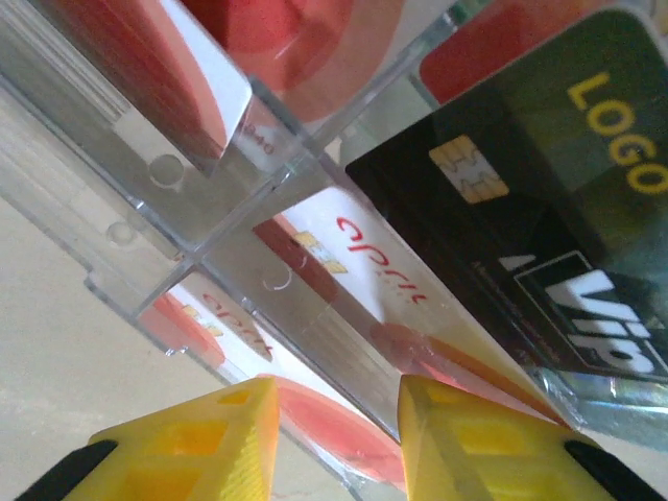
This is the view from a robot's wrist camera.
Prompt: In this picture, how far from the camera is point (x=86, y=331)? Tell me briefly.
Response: Measured from the camera, point (x=86, y=331) is 11.9 centimeters away.

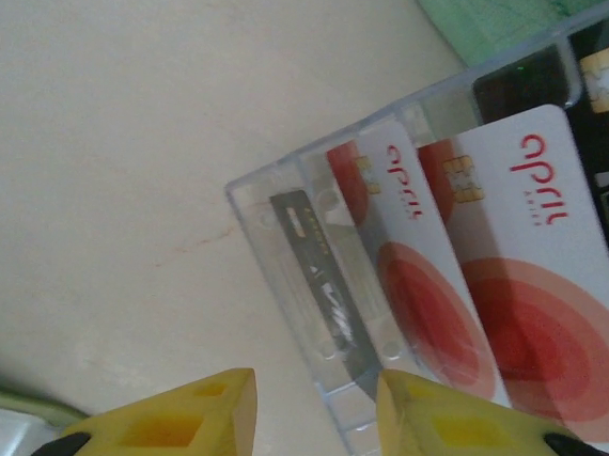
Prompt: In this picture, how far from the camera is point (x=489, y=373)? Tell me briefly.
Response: Measured from the camera, point (x=489, y=373) is 10.4 centimeters away.

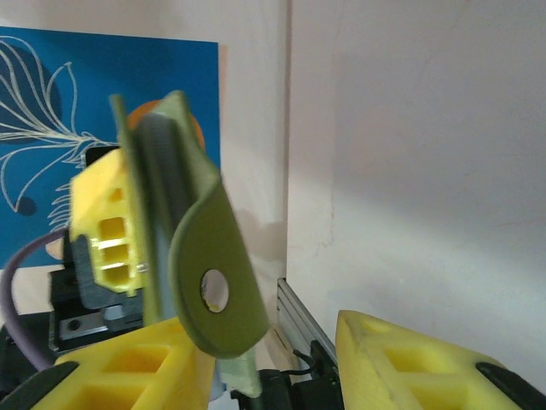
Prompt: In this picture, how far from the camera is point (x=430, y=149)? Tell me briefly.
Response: Measured from the camera, point (x=430, y=149) is 29.2 centimeters away.

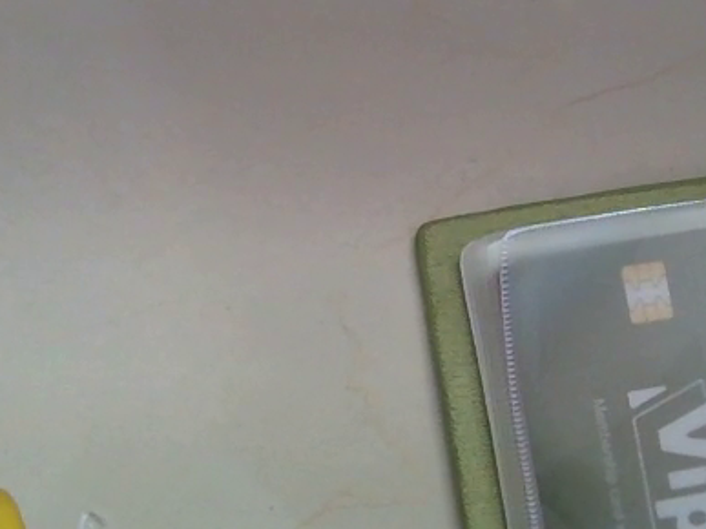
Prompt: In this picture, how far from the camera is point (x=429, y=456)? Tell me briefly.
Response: Measured from the camera, point (x=429, y=456) is 14.1 centimeters away.

